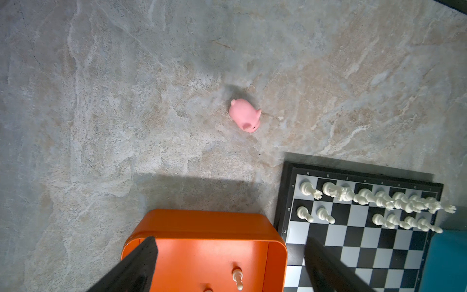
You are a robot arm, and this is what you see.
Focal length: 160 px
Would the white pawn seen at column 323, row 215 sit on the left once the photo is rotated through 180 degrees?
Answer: yes
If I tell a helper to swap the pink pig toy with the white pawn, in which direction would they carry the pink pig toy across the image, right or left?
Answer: right
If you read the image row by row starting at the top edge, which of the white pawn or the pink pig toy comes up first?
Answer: the pink pig toy
